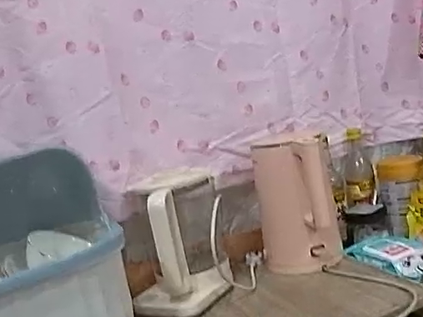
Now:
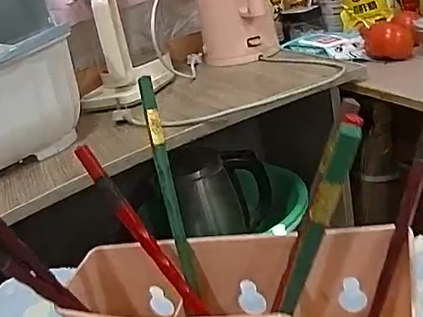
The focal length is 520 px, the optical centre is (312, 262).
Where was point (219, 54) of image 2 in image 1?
[280, 261]
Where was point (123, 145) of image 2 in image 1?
out of view
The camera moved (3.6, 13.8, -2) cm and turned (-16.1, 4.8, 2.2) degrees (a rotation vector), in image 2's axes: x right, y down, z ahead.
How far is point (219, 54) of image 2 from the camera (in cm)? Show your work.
Match in image 1: (280, 261)
Lens distortion: too large to triangulate
Depth ≈ 93.8 cm
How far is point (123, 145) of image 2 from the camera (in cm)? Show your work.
Match in image 1: out of view, so can't triangulate
Depth ≈ 68.1 cm
